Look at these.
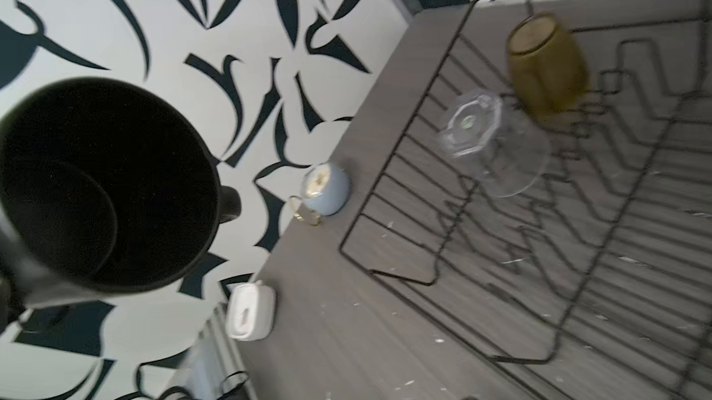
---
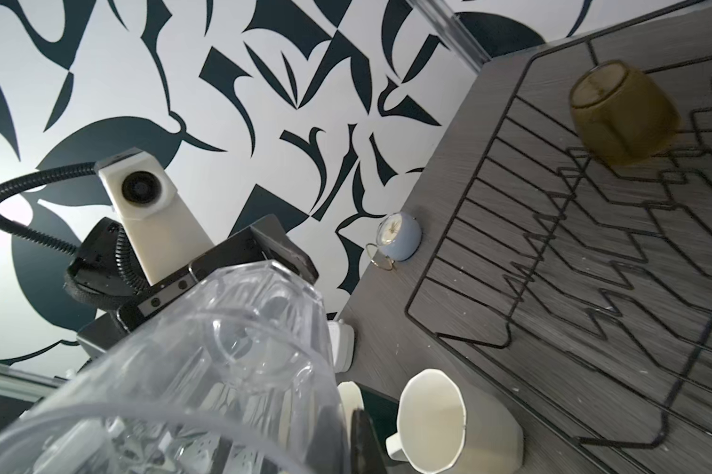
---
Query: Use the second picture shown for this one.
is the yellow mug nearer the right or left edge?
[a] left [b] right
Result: b
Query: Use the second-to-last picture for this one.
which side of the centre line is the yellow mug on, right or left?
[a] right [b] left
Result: a
